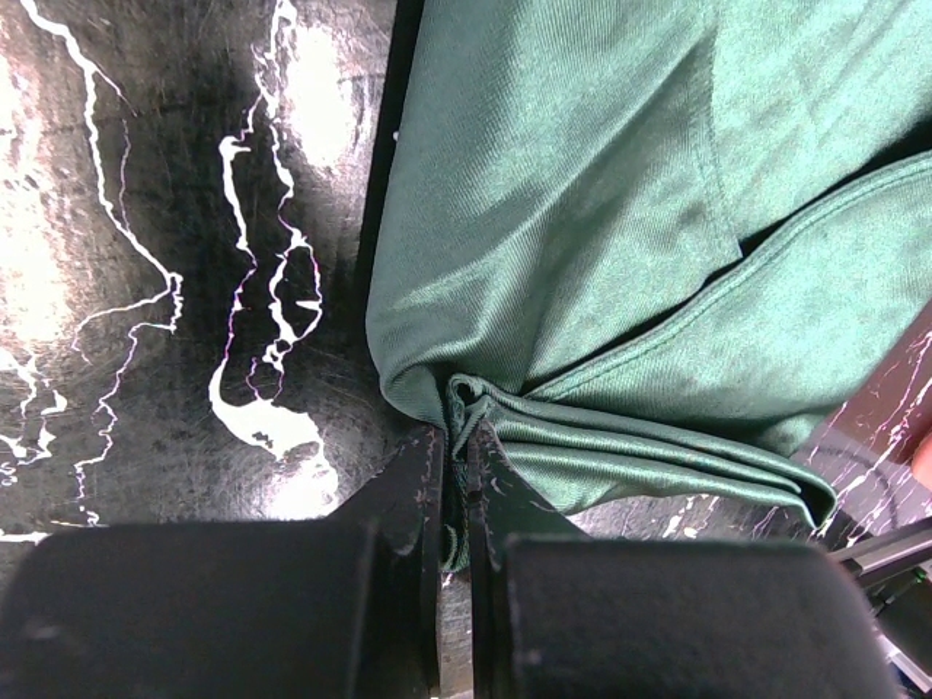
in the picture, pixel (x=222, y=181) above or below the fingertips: Above.
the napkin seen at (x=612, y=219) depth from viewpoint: 150 mm.
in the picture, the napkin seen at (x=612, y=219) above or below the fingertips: Above.
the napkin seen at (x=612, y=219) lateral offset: Right 40 mm.
